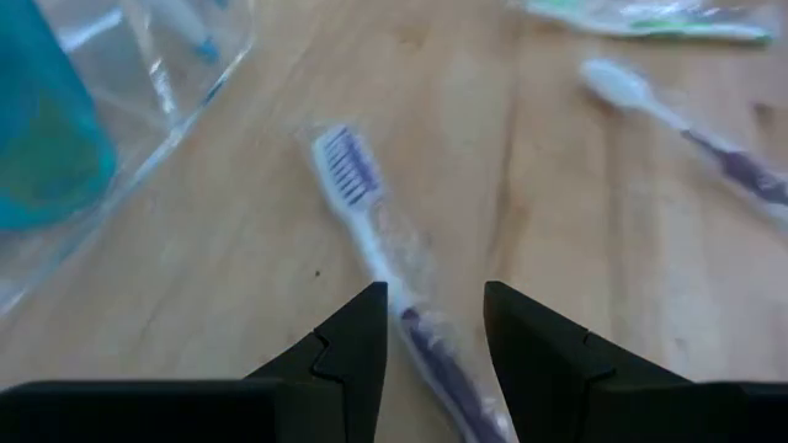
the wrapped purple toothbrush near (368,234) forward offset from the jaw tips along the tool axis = 24 mm
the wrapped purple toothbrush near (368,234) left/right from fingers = 19 mm left
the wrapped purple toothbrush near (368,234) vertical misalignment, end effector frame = 8 mm up
